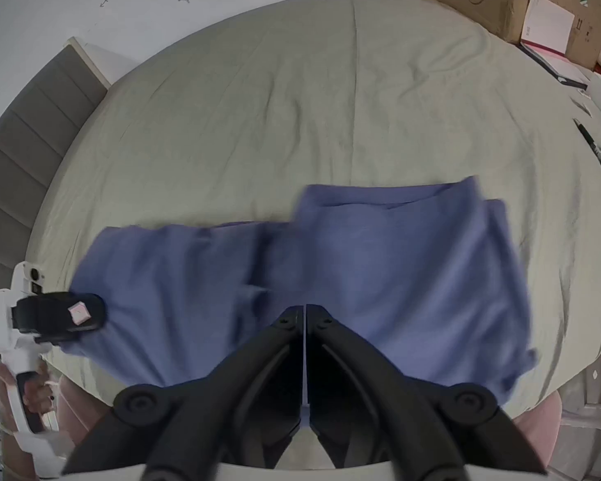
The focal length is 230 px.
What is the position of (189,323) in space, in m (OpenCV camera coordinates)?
(-0.096, 0.075, 0.182)

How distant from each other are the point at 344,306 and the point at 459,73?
0.361m

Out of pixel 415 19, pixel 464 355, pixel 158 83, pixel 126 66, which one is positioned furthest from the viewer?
pixel 126 66

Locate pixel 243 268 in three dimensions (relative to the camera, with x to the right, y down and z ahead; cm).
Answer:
(-4.7, 2.4, 19.0)

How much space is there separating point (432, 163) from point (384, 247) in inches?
4.18

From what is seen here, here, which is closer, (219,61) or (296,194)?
(296,194)

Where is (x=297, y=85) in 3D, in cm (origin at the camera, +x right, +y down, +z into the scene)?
(-0.5, -21.9, 28.3)

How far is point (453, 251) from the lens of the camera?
0.151 metres

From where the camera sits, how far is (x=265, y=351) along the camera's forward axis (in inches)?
2.85

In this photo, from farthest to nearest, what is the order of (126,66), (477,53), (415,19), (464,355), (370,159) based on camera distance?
(126,66) > (415,19) > (477,53) > (370,159) > (464,355)

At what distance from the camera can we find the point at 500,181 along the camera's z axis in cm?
17.2

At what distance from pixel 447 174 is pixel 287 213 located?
0.160 metres

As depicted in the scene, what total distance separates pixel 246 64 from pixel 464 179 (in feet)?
1.377

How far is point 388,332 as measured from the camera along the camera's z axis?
15.1 centimetres

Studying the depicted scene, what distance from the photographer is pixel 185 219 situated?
0.797 feet

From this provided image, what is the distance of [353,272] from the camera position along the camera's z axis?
0.561ft

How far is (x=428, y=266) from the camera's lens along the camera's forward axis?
0.512 feet

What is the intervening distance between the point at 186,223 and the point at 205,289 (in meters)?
0.089

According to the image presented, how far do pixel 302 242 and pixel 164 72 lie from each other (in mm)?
689

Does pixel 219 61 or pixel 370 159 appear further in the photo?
pixel 219 61

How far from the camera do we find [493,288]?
141mm

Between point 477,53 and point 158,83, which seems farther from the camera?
point 158,83

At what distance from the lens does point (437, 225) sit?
0.161 meters
